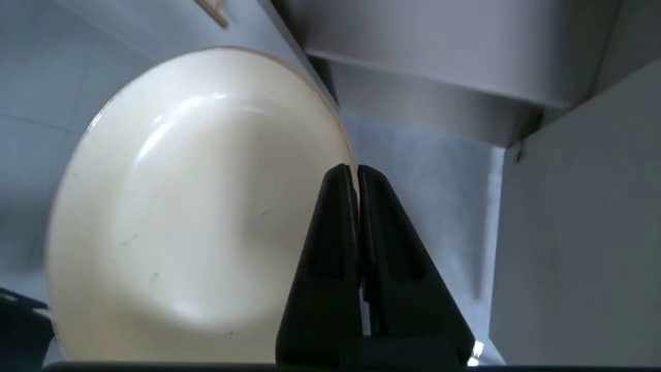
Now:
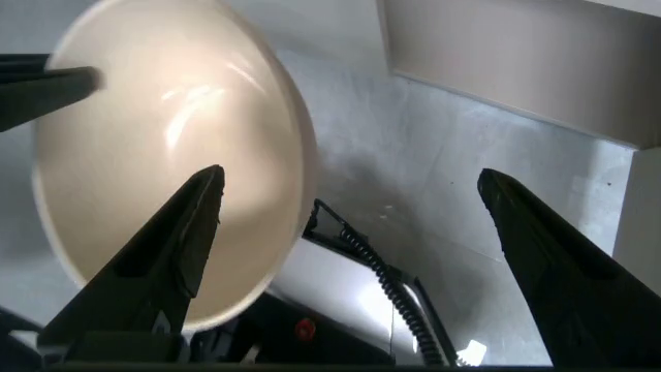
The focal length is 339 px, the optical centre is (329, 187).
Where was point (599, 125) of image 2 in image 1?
[477, 136]
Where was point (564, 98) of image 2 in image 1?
[454, 120]
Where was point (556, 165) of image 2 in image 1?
[466, 166]
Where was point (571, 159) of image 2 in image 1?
[475, 161]
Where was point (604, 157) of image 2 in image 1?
[497, 159]
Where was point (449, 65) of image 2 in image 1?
[378, 103]
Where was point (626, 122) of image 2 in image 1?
[493, 133]
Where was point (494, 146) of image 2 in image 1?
[423, 155]
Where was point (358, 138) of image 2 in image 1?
hidden
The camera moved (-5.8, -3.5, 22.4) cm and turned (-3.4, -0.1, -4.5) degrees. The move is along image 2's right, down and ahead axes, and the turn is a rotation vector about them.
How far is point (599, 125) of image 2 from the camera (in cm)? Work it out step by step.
Match in image 1: (477, 136)
Lens distortion: small
Corrected for the turn = (477, 136) rotated by (3.4, 0.1, 4.5) degrees = (484, 127)
Parallax in x = 484 - 599 = -115 px
Pixels from centre = 484 - 329 = 155 px
Depth = (focal length × move right - pixels from centre × move ahead) / parallax = (339 × (-5.8) - 155 × 22.4) / (-115) = (-1966.2 - 3472) / (-115) = -5438.2 / (-115) = 47.3 cm
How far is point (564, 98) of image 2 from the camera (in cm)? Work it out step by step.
Match in image 1: (454, 120)
Lens distortion: small
Corrected for the turn = (454, 120) rotated by (3.4, 0.1, 4.5) degrees = (462, 109)
Parallax in x = 462 - 564 = -102 px
Pixels from centre = 462 - 329 = 133 px
Depth = (focal length × move right - pixels from centre × move ahead) / parallax = (339 × (-5.8) - 133 × 22.4) / (-102) = (-1966.2 - 2979.2) / (-102) = -4945.4 / (-102) = 48.5 cm
